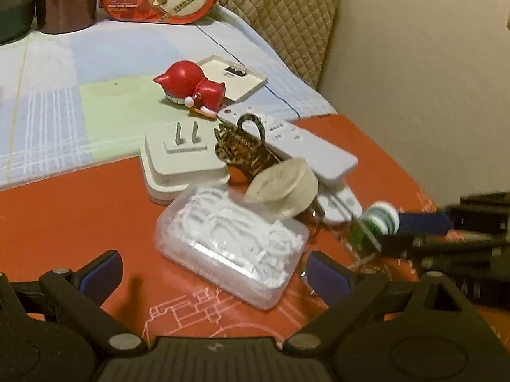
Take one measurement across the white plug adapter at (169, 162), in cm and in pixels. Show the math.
Real span ~ 5.5 cm
Opposite edges: (143, 170), (214, 151)
Span in the image = sqrt((214 - 143)**2 + (170 - 151)**2) = 73 px
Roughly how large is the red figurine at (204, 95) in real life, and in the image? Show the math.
Real span ~ 3.3 cm
Opposite edges: (199, 111), (211, 80)
Span in the image = sqrt((211 - 199)**2 + (111 - 80)**2) = 33 px
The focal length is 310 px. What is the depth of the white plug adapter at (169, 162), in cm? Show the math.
Depth = focal length * real span / span in the image = 310 * 5.5 / 73 = 23.4 cm
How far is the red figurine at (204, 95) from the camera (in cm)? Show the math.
Depth = focal length * real span / span in the image = 310 * 3.3 / 33 = 31.0 cm
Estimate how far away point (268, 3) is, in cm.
63.1
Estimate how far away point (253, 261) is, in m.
0.17
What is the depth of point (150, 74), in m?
0.36
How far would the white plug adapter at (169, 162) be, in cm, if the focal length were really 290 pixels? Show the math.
Depth = focal length * real span / span in the image = 290 * 5.5 / 73 = 21.8 cm
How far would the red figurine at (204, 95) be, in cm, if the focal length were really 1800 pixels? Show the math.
Depth = focal length * real span / span in the image = 1800 * 3.3 / 33 = 180.0 cm
